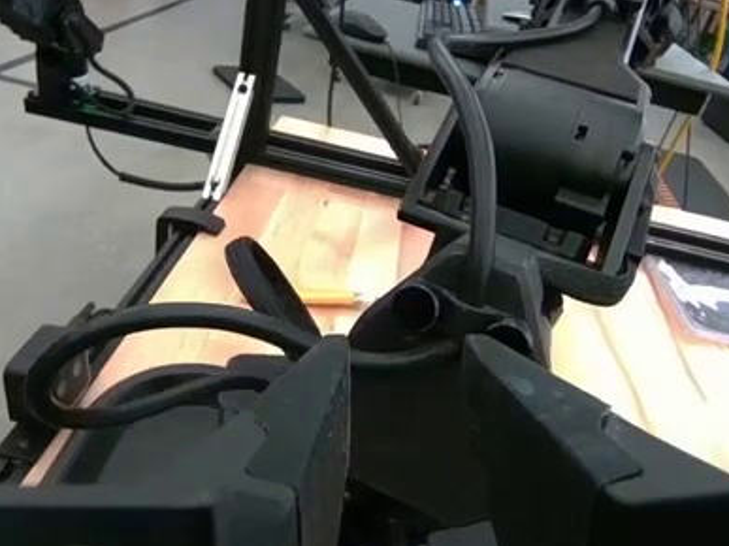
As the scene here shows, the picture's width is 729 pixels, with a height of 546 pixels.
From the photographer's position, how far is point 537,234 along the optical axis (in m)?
0.22

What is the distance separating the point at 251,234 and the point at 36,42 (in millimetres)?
359

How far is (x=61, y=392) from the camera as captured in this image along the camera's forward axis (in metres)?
0.36

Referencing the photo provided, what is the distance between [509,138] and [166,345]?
325 millimetres

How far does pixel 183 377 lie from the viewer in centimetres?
41.0

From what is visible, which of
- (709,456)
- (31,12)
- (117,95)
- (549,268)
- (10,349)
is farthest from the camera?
(10,349)

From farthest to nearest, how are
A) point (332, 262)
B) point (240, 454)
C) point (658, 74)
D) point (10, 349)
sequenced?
point (10, 349) → point (658, 74) → point (332, 262) → point (240, 454)

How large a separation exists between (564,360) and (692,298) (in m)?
0.23

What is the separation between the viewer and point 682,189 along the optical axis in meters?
3.55

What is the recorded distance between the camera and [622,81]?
0.24 meters

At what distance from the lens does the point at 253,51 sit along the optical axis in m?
0.67

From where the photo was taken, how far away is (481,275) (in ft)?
0.55

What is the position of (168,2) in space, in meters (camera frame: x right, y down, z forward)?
(-1.597, -2.202, 4.856)

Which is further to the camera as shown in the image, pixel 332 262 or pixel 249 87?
pixel 249 87

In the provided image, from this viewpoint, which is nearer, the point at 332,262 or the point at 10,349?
the point at 332,262

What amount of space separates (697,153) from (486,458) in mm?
4870

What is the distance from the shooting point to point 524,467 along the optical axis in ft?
0.25

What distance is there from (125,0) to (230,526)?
5.41 meters

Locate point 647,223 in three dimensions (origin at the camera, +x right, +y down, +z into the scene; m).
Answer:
(0.104, -0.018, 0.224)

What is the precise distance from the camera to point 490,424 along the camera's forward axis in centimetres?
8.9

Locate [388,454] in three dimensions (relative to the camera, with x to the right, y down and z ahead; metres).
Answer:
(0.007, 0.052, 0.178)

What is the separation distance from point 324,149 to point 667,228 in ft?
1.51

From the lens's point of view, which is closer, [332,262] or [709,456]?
[709,456]
